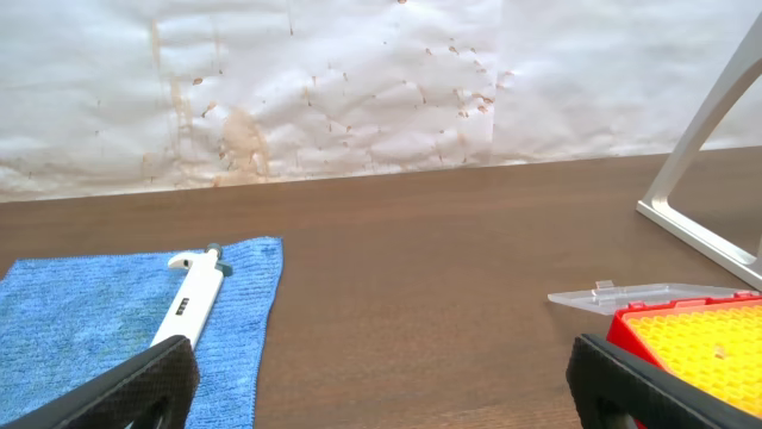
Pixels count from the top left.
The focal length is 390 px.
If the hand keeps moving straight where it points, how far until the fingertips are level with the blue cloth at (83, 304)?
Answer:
0.204 m
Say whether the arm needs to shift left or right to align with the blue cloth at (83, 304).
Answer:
left
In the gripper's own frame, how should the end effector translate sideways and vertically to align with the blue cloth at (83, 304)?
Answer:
0.294 m left, 0.168 m down
